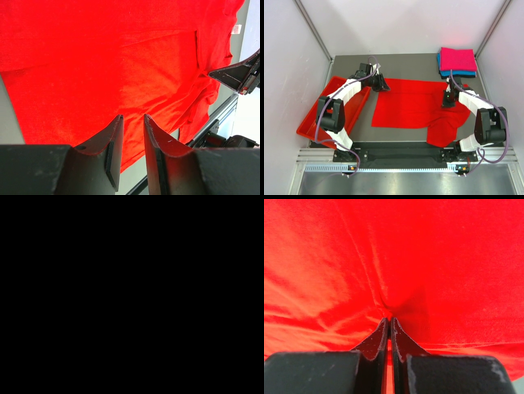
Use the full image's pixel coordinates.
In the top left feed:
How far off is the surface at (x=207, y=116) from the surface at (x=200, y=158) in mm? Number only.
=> 574
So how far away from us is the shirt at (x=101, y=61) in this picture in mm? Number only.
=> 235
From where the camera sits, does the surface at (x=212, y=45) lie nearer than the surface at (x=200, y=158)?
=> no
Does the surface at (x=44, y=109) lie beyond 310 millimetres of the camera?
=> no
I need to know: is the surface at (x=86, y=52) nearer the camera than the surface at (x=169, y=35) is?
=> yes
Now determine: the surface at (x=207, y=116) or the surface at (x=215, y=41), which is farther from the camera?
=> surface at (x=207, y=116)
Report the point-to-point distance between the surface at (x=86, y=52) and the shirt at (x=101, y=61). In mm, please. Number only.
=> 27
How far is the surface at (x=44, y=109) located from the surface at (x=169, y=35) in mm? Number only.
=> 258
